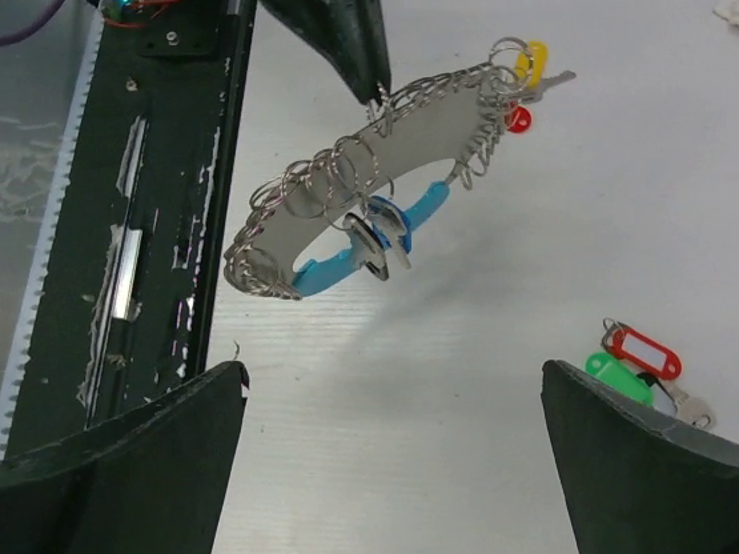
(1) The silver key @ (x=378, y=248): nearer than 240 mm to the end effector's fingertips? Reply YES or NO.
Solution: YES
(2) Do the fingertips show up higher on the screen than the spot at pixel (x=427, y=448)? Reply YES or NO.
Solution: YES
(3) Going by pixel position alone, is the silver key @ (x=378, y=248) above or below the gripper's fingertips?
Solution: above
